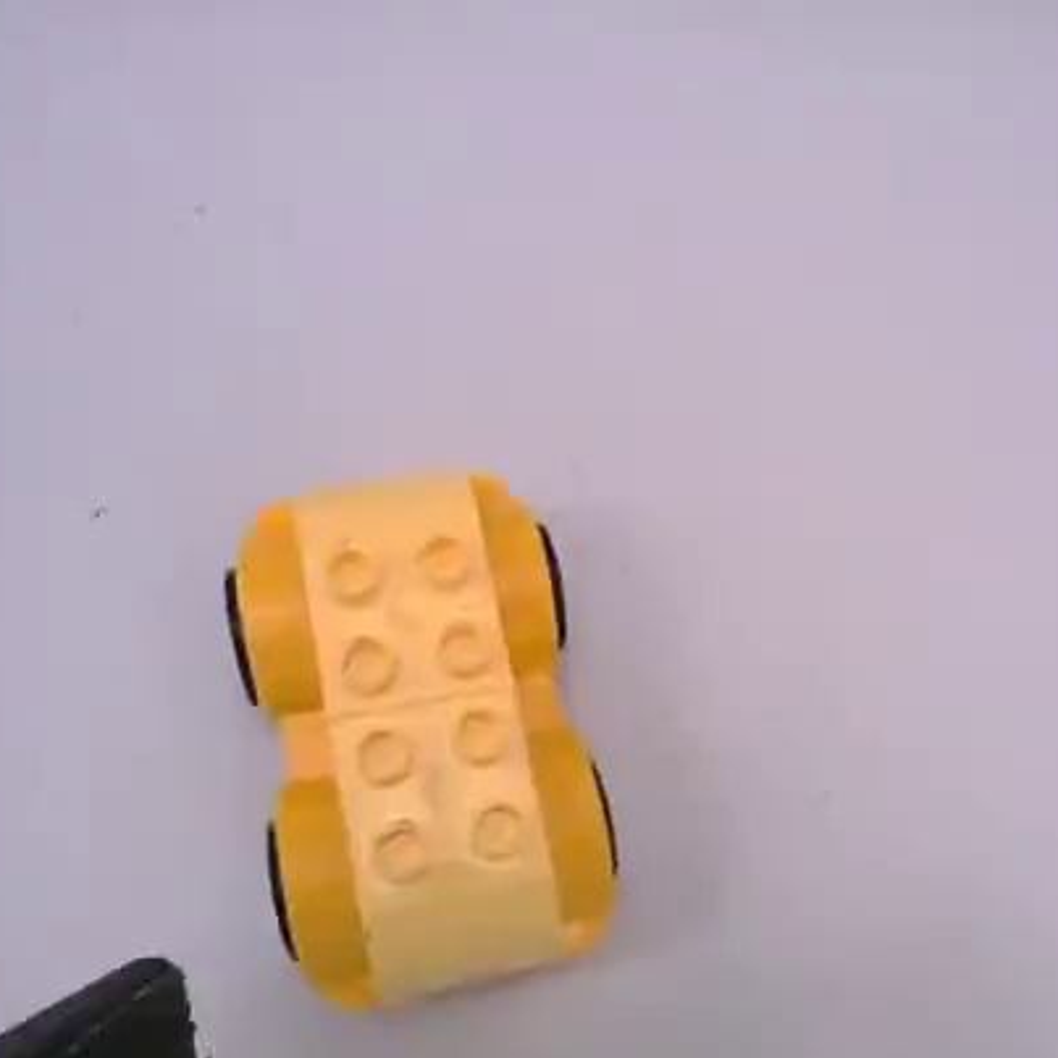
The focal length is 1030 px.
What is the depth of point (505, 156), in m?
0.25
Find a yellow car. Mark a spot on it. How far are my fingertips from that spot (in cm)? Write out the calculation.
Where the fingertips would meet: pixel (687, 1011), depth ~ 9.5 cm
Yellow car: pixel (444, 783), depth ~ 17.0 cm
Forward = object depth - fingertip depth = 17.0 - 9.5 = 7.5 cm
Right of the fingertips ~ -4.0 cm
Down from the fingertips ~ -1.0 cm
Straight-line distance = sqrt(forward**2 + right**2 + down**2) = sqrt(7.5**2 + (-4.0)**2 + (-1.0)**2) = 8.6 cm
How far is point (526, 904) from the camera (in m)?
0.17
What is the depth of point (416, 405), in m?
0.23
